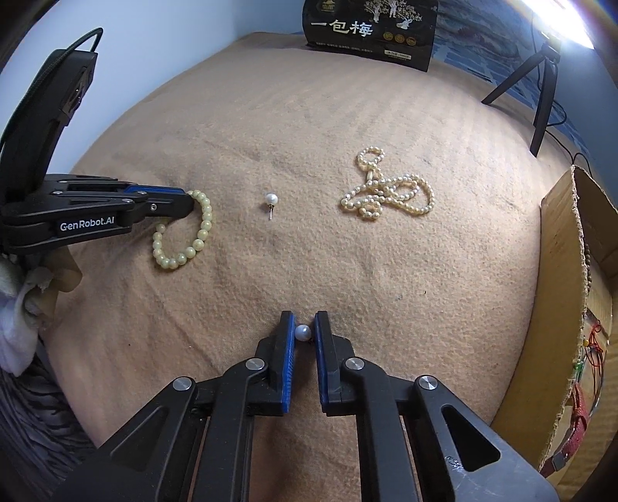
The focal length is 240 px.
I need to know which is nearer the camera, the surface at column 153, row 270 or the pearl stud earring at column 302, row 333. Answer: the pearl stud earring at column 302, row 333
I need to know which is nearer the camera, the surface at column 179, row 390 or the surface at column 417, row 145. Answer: the surface at column 179, row 390
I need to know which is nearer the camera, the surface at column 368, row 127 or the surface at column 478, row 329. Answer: the surface at column 478, row 329
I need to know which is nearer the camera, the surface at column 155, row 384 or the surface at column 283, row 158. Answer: the surface at column 155, row 384
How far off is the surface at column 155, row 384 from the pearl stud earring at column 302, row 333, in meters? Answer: ~0.102 m
